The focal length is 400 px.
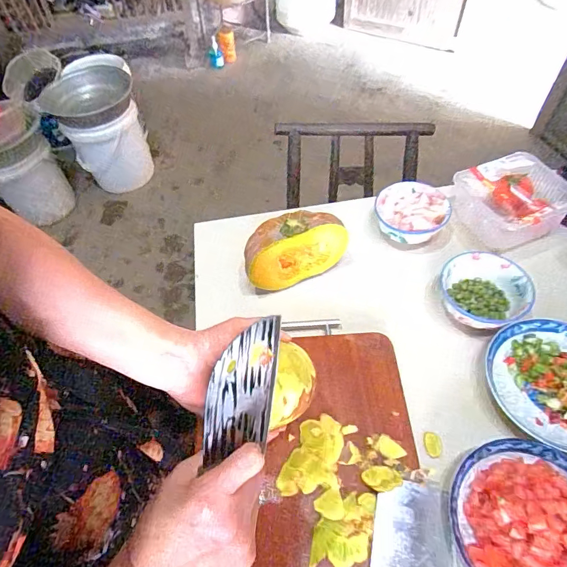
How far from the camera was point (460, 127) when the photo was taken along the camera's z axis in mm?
1847

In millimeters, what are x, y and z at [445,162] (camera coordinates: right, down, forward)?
(756, -567, 1870)

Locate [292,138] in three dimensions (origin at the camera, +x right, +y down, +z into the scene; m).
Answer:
(0.023, -0.368, 1.020)

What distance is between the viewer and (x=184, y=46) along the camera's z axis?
2410 mm

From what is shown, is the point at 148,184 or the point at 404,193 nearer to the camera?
the point at 404,193

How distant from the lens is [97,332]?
0.346 metres

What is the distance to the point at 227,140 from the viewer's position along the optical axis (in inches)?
76.40

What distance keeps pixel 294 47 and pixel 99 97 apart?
1216 millimetres

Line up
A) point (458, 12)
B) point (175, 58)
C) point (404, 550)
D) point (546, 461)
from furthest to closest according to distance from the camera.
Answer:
point (175, 58)
point (458, 12)
point (546, 461)
point (404, 550)

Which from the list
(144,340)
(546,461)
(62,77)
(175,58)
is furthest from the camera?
(175,58)

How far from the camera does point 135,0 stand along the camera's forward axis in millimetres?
2116

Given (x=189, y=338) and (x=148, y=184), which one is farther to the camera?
(x=148, y=184)

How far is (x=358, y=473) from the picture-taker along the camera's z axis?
46.3 centimetres

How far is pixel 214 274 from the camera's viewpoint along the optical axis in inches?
26.94

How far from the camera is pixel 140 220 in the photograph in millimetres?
1733

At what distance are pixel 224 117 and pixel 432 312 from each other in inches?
70.01

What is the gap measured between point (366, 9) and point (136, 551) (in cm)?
270.3

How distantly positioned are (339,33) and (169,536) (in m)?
2.783

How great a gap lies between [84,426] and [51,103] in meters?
1.805

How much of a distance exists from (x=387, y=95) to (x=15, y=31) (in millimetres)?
1866

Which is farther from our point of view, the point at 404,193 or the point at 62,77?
the point at 62,77

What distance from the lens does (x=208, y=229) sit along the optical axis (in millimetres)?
737

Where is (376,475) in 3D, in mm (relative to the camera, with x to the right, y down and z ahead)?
(105, 218, 454)
